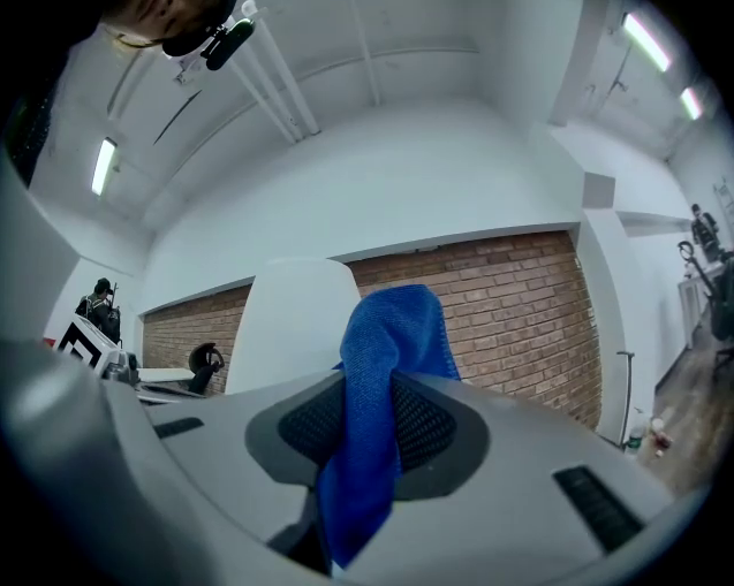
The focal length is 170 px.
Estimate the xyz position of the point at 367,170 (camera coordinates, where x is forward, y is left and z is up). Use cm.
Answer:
(98.6, 0.1, 79.4)

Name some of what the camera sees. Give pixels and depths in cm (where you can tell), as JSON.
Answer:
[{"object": "cloth", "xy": [372, 412], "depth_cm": 9.5}, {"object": "shade", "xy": [290, 321]}]

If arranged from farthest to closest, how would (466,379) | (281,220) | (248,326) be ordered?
1. (281,220)
2. (466,379)
3. (248,326)

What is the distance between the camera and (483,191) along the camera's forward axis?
30.25 inches

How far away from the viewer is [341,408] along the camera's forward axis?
9.8cm

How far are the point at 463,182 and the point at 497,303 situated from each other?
694 mm

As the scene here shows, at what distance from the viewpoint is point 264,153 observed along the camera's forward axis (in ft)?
4.701

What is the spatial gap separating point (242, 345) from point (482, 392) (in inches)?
8.55

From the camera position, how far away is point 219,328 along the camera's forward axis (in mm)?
1168

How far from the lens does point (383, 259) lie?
3.156 ft

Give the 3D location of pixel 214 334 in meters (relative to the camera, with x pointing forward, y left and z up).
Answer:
(1.171, 1.271, -0.358)

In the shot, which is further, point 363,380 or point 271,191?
point 271,191

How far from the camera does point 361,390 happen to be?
9.6cm

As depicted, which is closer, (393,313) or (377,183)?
(393,313)

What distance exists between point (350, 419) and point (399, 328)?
0.066m

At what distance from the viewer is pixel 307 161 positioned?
1175mm

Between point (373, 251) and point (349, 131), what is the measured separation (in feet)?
4.061

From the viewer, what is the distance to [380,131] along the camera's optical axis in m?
1.074
